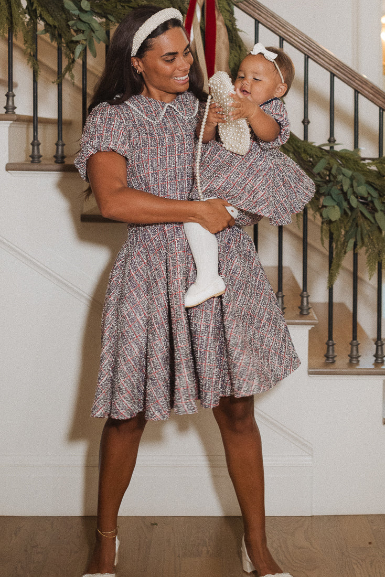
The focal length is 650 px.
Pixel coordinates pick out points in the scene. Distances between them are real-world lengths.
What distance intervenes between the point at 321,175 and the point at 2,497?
155cm

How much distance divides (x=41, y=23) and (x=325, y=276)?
6.05 feet

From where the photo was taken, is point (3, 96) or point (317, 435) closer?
point (317, 435)

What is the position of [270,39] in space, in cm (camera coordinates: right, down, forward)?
(38, -121, 316)

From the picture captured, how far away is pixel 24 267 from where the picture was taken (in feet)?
7.17

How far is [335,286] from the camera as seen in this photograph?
126 inches

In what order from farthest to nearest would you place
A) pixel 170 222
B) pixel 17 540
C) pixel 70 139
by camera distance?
pixel 70 139
pixel 17 540
pixel 170 222

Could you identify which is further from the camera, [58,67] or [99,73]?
[99,73]

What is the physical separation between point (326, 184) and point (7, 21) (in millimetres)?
1117

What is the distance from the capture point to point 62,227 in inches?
85.3

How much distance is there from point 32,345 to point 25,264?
28 cm

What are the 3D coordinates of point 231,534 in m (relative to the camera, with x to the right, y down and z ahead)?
(0.13, 0.81, 2.13)

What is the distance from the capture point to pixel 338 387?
2228 millimetres

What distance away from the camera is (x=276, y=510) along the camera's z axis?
7.42ft

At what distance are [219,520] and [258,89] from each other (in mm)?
1440

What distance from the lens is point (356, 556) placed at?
1975 millimetres

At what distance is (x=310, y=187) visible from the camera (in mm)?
1785

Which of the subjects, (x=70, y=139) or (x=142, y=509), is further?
(x=70, y=139)

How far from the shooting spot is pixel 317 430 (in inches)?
88.3

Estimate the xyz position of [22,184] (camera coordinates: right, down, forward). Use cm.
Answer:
(-56, -34, 214)

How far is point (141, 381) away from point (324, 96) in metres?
2.08

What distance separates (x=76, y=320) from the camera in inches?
86.7

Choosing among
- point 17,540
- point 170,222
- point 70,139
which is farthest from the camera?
point 70,139
